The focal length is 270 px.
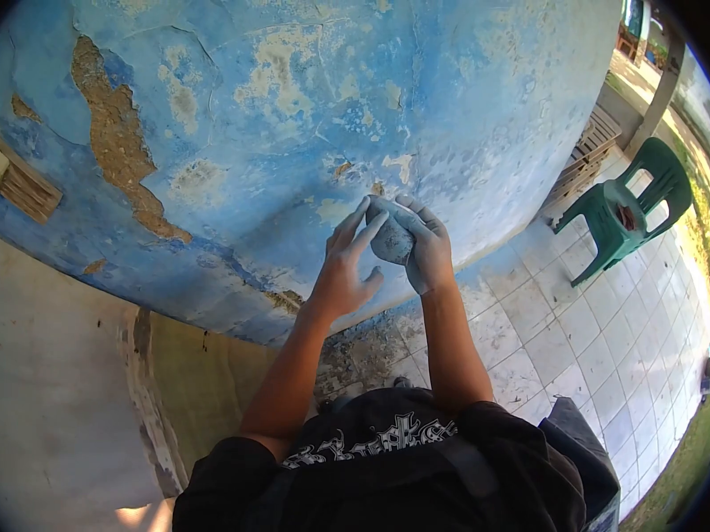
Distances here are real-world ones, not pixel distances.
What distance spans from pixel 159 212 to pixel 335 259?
0.313m

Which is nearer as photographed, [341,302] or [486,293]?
[341,302]

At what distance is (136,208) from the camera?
1.094ft

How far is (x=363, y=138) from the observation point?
1.508ft

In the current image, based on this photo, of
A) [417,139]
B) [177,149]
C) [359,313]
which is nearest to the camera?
[177,149]

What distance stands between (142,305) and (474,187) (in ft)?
3.308

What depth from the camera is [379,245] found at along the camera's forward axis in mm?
406

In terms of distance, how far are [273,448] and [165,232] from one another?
0.407 meters

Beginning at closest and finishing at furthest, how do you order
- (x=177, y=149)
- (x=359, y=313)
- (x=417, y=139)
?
(x=177, y=149) → (x=417, y=139) → (x=359, y=313)

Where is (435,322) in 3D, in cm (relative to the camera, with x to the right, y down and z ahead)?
(12.0, 8.3, 38.5)

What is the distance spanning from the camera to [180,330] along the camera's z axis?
2.188ft

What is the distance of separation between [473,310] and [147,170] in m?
1.549

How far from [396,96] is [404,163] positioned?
18.1cm

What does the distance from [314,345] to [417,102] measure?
450 millimetres

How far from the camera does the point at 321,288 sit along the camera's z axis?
1.308 ft

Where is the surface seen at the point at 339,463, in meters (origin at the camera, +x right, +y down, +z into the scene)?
(-0.012, 0.209, 0.233)

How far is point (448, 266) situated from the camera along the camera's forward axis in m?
0.369

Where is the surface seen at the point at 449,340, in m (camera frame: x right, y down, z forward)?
(0.142, 0.109, 0.378)

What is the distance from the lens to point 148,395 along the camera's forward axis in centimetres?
44.2

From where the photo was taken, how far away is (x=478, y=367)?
37.9 centimetres

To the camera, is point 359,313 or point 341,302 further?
point 359,313

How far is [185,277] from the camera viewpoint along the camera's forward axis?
0.537m
